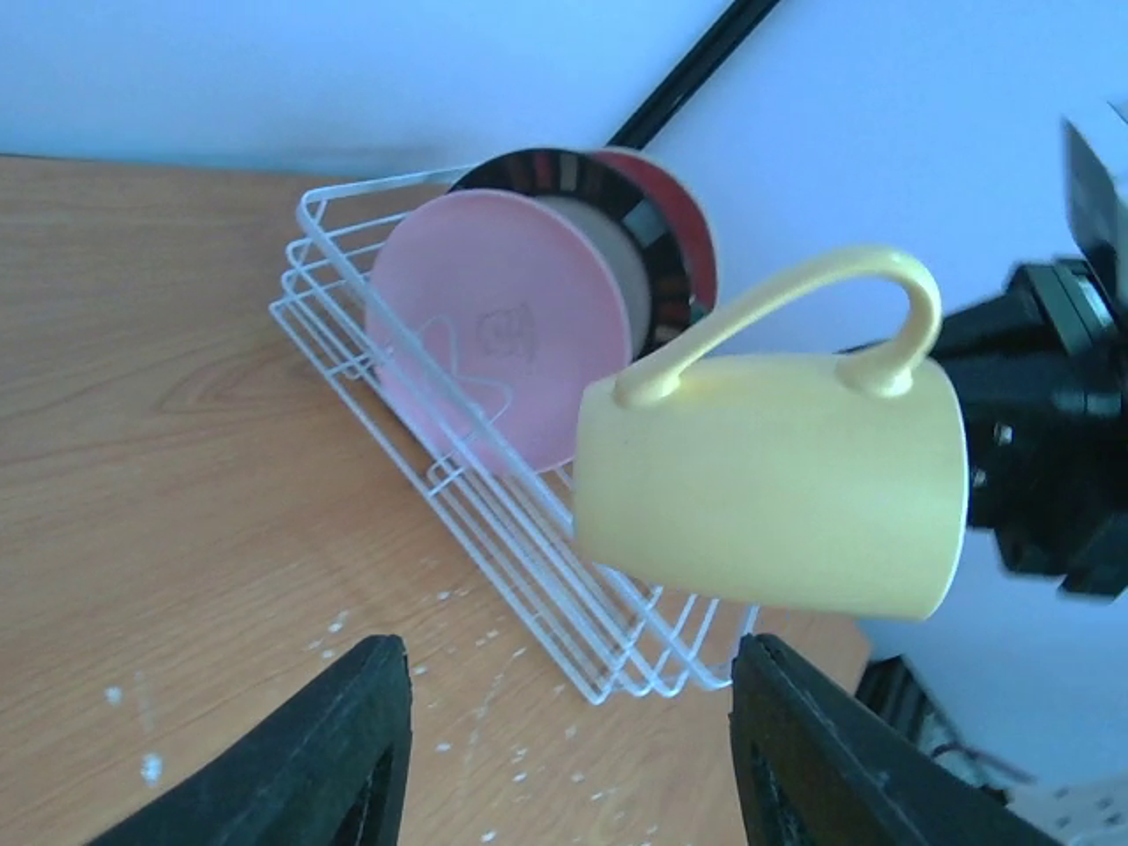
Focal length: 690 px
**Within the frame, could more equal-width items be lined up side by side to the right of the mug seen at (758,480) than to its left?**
no

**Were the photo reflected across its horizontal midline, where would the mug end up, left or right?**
right

